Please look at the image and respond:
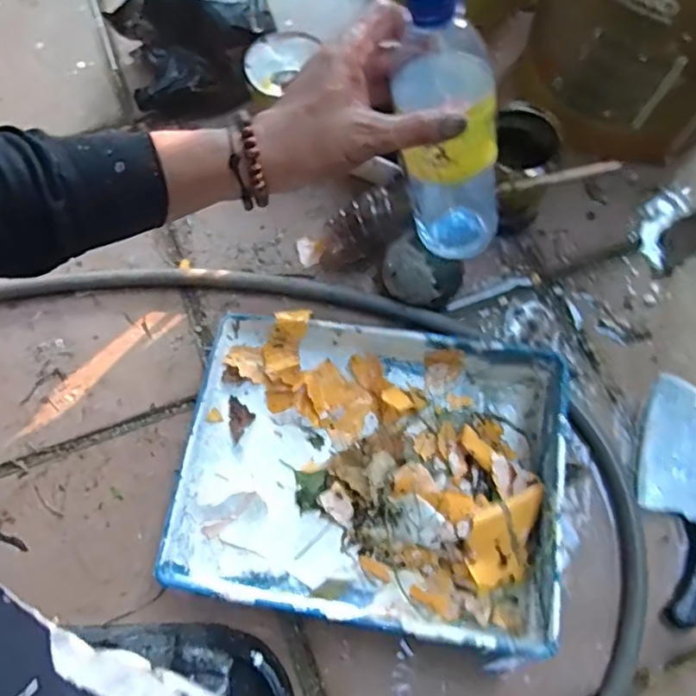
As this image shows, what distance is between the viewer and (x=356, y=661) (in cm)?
58.5

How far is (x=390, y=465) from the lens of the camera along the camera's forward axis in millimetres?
601

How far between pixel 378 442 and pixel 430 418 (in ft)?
0.20

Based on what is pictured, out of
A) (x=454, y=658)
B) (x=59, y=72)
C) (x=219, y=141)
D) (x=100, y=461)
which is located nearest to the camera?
(x=219, y=141)

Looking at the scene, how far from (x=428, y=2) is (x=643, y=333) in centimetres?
49.0

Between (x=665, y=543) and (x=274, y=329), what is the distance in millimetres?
444

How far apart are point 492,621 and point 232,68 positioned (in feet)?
2.31

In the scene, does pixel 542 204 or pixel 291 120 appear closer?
pixel 291 120

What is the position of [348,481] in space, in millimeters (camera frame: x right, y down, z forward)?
(0, 130, 598)

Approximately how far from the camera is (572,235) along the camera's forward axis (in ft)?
2.43

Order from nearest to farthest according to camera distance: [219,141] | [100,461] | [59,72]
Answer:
[219,141] → [100,461] → [59,72]

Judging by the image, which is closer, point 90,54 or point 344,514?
point 344,514

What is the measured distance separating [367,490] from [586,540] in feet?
0.74

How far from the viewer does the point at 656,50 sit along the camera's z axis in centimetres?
61.9

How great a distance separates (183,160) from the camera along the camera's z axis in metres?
0.37

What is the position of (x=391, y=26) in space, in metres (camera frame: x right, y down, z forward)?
(0.028, -0.213, 0.401)

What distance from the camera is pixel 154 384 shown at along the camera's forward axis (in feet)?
2.25

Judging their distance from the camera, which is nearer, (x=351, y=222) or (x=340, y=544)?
(x=340, y=544)

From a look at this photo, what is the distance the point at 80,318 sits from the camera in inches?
27.88

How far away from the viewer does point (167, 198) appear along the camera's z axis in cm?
38.2

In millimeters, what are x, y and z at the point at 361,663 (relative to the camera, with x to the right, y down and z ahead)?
(13, 298, 584)

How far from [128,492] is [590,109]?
2.294 ft

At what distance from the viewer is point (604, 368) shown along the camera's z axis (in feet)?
2.25
